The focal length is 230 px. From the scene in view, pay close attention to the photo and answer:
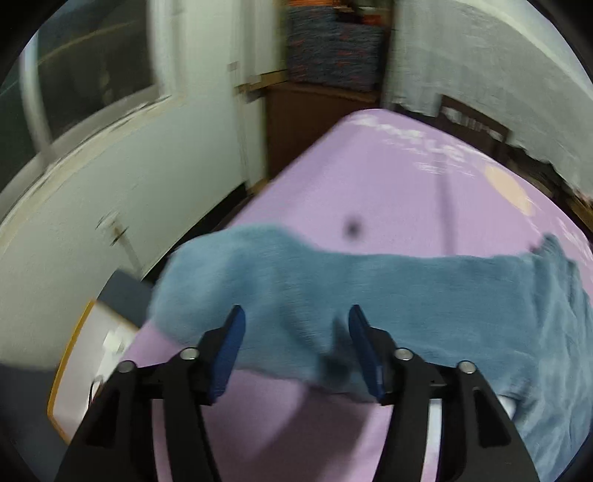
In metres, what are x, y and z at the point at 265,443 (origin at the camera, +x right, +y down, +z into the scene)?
(-0.019, 0.110, 0.095)

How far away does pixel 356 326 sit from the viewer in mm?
102

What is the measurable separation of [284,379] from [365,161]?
0.933 feet

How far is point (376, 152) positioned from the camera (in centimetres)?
31.7

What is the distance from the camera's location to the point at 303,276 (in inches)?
5.64

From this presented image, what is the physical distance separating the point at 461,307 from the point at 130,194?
958mm

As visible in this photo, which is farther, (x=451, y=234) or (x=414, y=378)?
(x=451, y=234)

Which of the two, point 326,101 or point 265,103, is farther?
point 265,103

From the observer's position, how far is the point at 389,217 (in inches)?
8.69

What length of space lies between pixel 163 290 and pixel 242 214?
108mm

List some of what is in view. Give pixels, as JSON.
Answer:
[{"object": "window", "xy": [85, 70]}]

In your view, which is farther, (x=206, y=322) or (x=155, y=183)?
(x=155, y=183)

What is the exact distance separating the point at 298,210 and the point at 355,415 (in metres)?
0.179

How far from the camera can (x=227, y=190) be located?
119.6cm

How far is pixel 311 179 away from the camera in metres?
0.252

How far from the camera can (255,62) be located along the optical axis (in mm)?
806

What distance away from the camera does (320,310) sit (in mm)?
134

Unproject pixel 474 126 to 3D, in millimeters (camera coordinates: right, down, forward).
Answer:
(702, -499, 598)
